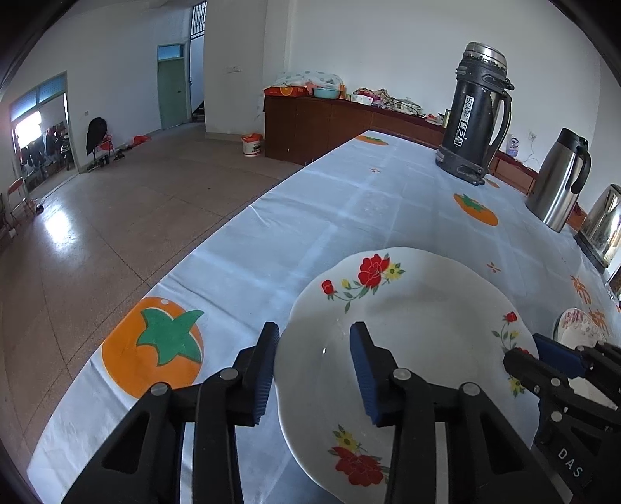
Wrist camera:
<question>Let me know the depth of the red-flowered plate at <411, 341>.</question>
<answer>143 millimetres</answer>
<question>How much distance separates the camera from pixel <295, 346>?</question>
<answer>112 millimetres</answer>
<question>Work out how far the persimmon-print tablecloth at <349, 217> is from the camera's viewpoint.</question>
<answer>250 millimetres</answer>
